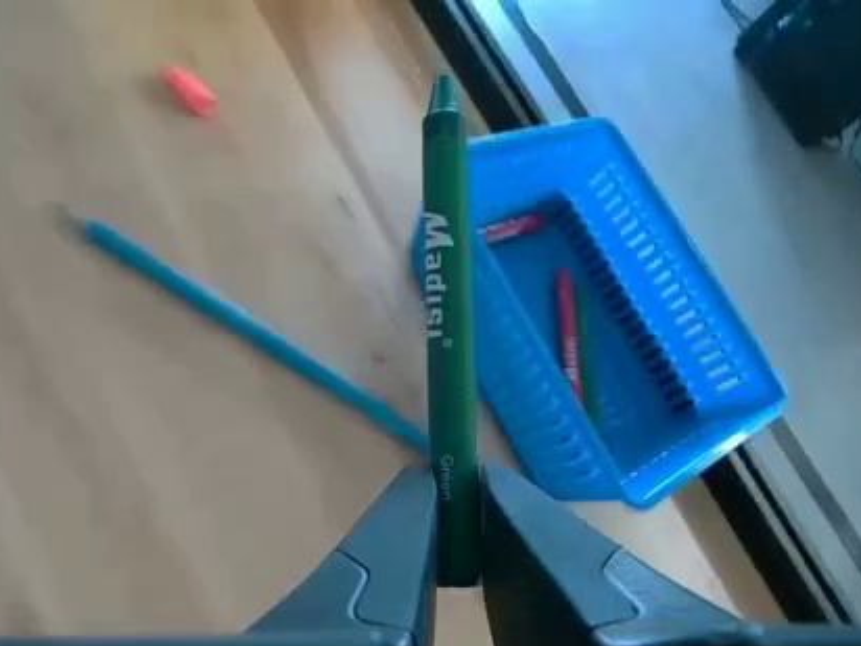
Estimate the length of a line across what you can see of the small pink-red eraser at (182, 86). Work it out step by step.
Real size ≈ 3.0 cm
Endpoints: (163, 66), (211, 115)
Apparent size = √((211 - 163)² + (115 - 66)²) = 69 px
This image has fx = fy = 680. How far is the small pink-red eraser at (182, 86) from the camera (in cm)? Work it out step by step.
Depth = focal length · real size / apparent size = 680 · 3.0 / 69 = 29.6 cm
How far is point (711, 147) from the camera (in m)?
2.04
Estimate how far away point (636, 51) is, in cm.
208.3
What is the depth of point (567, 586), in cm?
6.7
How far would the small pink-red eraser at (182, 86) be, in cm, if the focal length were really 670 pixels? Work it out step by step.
Depth = focal length · real size / apparent size = 670 · 3.0 / 69 = 29.1 cm
